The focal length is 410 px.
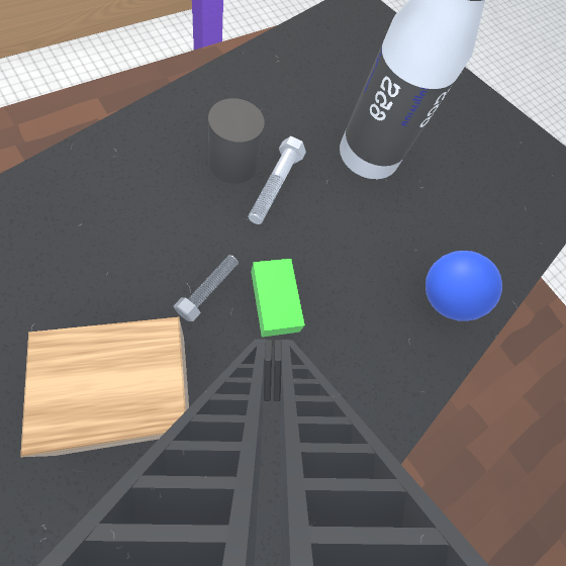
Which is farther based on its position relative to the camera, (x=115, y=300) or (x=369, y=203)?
(x=369, y=203)

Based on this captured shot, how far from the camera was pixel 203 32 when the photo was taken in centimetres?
142.6

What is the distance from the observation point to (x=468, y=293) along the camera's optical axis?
0.227 meters

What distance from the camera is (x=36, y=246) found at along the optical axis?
23.5 centimetres

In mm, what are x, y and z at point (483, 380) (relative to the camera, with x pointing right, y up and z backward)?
(124, -60, -250)

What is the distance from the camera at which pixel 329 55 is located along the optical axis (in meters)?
0.336

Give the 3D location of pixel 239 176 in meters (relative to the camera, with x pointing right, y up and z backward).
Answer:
(-0.029, 0.070, -0.267)

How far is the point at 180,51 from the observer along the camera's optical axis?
1560mm

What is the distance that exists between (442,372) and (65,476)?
212 millimetres

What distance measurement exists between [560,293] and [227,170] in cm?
154.6

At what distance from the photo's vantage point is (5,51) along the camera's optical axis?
1.394 metres

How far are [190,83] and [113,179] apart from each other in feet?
0.326

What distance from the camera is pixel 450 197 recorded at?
0.300m

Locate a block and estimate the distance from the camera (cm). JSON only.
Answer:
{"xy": [277, 297], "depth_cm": 23.2}

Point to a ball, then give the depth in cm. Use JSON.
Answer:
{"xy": [463, 285], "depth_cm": 22.8}

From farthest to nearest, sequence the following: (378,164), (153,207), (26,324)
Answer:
(378,164)
(153,207)
(26,324)

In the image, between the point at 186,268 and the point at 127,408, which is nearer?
the point at 127,408

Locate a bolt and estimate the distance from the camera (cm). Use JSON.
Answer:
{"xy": [204, 290], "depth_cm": 23.2}

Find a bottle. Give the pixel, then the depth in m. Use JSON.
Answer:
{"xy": [408, 82], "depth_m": 0.220}

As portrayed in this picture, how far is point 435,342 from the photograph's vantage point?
0.833ft

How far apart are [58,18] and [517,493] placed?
5.935ft
